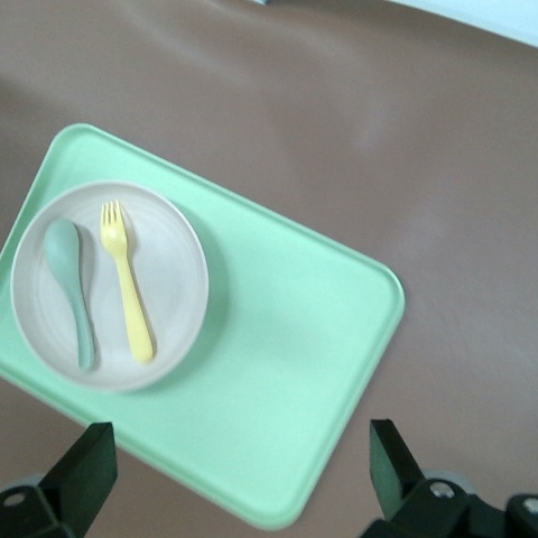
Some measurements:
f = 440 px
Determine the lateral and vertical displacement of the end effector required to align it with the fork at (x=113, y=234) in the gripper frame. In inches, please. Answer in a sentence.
Jog 5.3 inches to the left and 2.6 inches up.
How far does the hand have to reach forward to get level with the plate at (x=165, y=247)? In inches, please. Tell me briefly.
Close to 10.4 inches.
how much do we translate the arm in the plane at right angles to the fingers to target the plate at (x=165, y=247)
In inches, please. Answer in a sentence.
Go 3.5 inches to the left and 2.1 inches up.
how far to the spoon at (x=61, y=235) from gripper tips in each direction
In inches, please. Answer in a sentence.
Move the gripper 7.1 inches to the left, 2.5 inches up and 9.6 inches forward.
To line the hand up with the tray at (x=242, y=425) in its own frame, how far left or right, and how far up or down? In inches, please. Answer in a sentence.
In the gripper frame, pointing the fingers straight at the tray at (x=242, y=425) calls for a shift of 0.6 inches to the left and 4.4 inches down.
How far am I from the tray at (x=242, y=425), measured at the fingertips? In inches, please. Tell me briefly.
My estimate: 10.1 inches.
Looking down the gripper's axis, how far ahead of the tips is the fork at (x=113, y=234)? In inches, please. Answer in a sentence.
That'd be 10.0 inches.
